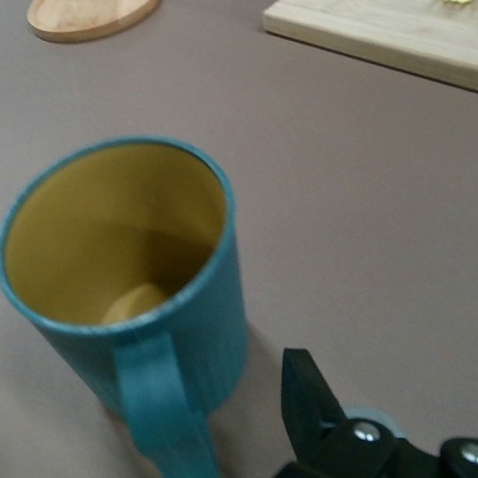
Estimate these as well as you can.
The lateral correction needed for the cup at (x=116, y=248) is to the left.
From the end effector fingertips to the cutting board at (x=372, y=8) it is 0.332m.
In the wrist camera image, pointing straight at the cup at (x=116, y=248) requires the gripper to move up.
Counting only the direction the gripper points, the cup at (x=116, y=248) is ahead of the jaw tips by 0.061m.
